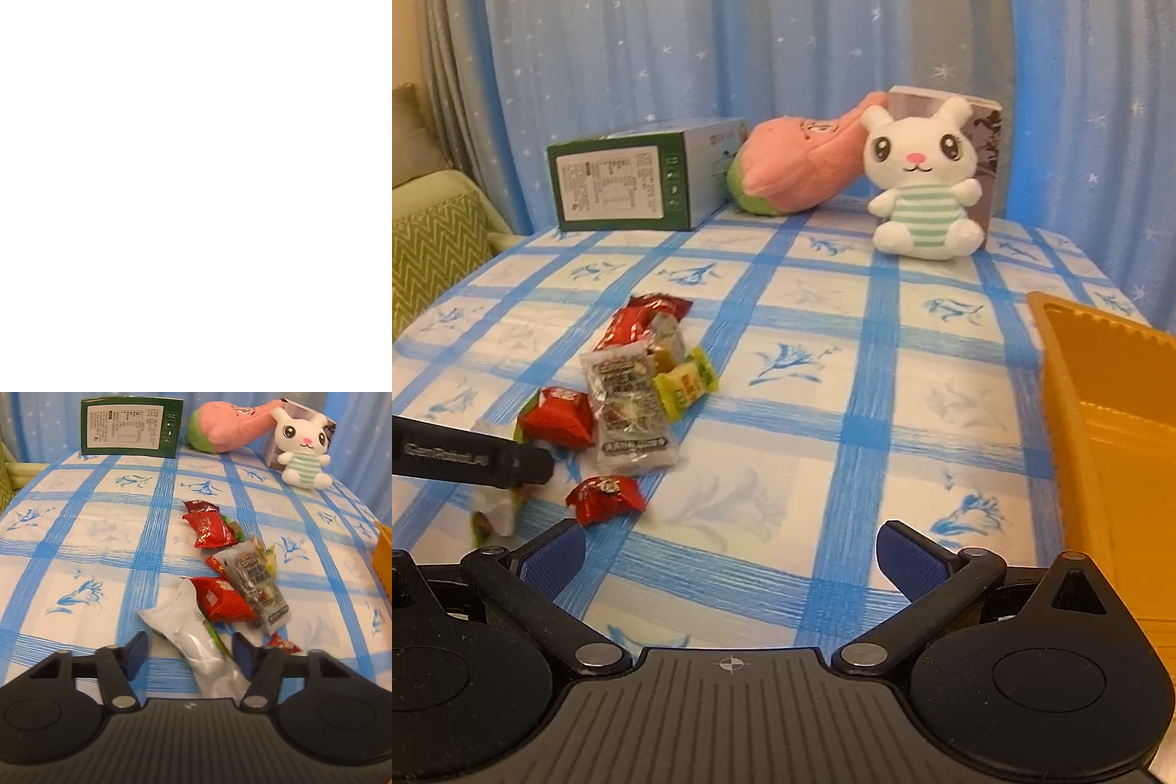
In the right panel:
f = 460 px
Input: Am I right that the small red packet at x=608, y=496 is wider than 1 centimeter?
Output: Yes.
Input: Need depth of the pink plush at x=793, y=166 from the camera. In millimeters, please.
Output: 483 millimeters.
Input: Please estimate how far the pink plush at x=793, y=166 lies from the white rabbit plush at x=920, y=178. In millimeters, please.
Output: 162 millimeters.
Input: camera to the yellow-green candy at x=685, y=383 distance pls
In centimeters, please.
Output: 27.7 centimeters.
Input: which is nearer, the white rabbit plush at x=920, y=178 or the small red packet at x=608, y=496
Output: The small red packet.
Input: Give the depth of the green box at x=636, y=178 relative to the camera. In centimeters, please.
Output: 49.8 centimeters.
